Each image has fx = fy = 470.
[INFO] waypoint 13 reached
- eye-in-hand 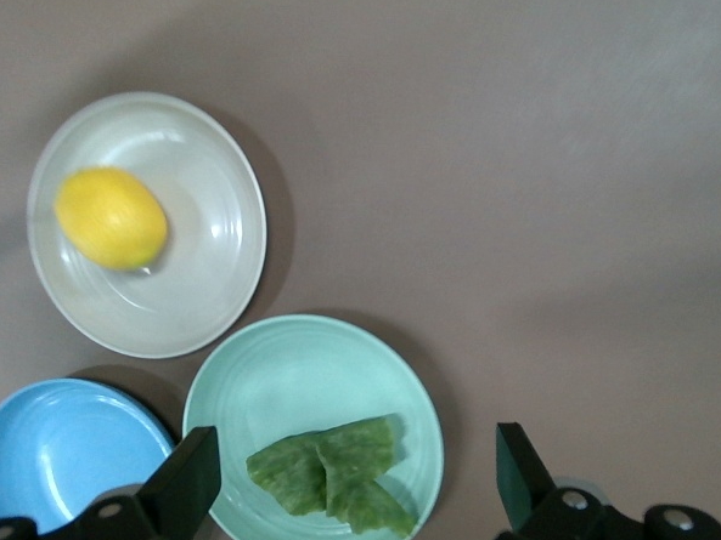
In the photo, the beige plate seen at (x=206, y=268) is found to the left of the gripper.
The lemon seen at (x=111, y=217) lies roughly 0.25 m from the fingertips.
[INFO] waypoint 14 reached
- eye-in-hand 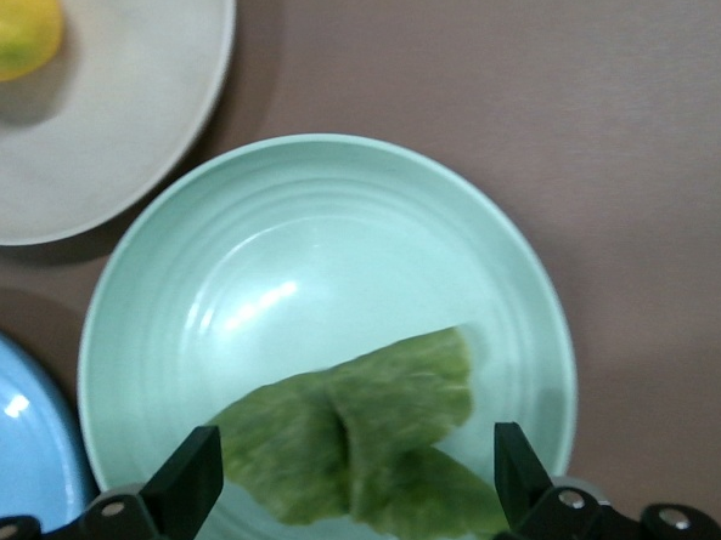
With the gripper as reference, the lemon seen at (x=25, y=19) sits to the left.
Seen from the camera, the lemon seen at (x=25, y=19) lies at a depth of 0.19 m.
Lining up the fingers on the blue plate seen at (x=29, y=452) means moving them 0.15 m left and 0.03 m down.
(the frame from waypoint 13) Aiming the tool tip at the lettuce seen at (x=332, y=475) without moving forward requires 0.03 m left and 0.12 m down.
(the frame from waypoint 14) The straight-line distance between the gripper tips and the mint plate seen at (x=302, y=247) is 0.08 m.
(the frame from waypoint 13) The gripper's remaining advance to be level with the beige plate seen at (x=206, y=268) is 0.20 m.
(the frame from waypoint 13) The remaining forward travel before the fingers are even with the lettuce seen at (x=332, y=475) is 0.16 m.
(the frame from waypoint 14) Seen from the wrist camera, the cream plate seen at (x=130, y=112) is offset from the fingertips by 0.11 m left.
